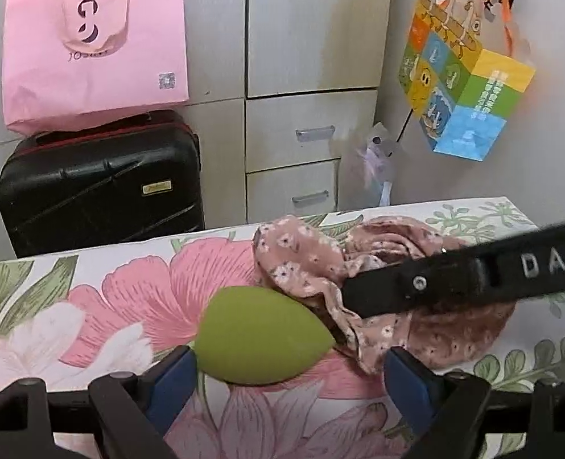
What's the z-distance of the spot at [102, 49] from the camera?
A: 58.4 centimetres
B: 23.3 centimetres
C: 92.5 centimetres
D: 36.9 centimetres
A

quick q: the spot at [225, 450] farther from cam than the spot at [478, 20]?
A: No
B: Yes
A

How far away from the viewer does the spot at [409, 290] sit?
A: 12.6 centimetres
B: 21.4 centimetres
A

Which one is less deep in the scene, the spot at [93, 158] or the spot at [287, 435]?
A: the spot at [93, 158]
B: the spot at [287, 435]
B

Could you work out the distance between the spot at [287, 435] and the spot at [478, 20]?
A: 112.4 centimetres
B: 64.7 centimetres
B

